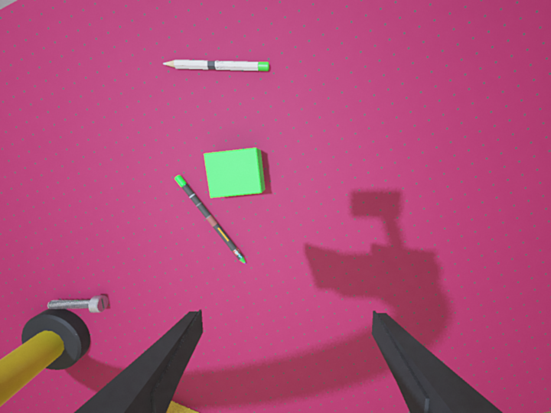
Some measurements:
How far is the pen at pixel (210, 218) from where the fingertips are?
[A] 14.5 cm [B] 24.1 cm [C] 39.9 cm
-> B
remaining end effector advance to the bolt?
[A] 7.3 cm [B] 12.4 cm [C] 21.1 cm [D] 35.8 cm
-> C
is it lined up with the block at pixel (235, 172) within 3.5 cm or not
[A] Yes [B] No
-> B
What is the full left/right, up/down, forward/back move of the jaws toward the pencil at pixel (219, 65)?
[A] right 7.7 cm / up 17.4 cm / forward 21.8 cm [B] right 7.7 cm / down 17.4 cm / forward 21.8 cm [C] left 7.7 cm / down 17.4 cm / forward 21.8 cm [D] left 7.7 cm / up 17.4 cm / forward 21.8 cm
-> D
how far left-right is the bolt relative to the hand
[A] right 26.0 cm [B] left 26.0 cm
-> B
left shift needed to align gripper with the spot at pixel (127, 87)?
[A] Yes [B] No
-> A
